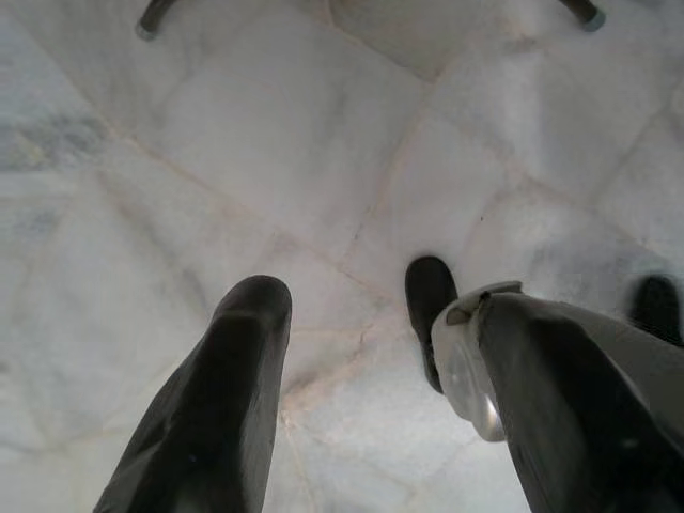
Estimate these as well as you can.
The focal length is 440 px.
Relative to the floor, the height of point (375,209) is 0.0 cm.
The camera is 64.1 cm above the floor.
